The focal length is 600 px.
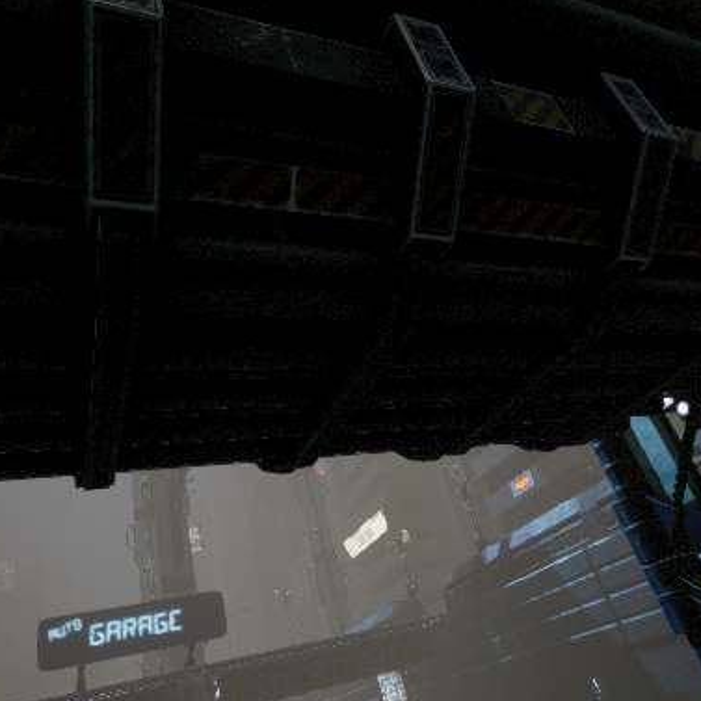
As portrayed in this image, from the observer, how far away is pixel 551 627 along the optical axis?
81.2 feet

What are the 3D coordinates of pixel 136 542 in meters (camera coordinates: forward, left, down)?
(49.23, 18.28, 16.38)

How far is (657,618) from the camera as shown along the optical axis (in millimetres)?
20495

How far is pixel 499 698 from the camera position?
27817mm

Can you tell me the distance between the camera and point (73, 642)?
2387cm

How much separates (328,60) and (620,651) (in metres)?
25.2

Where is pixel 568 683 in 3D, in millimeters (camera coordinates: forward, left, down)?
(24174, -8920, 13787)

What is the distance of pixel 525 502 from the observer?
40.3 metres

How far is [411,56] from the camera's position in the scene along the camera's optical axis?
2706 mm

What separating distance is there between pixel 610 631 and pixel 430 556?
123 feet

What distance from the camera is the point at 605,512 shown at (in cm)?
2333

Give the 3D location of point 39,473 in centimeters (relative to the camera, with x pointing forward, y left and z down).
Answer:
(347, 186, 74)

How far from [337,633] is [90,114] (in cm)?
5509

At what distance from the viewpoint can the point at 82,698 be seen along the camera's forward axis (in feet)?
85.3

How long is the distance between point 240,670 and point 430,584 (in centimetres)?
3192

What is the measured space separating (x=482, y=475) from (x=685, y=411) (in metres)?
38.1

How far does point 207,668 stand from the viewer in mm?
27759
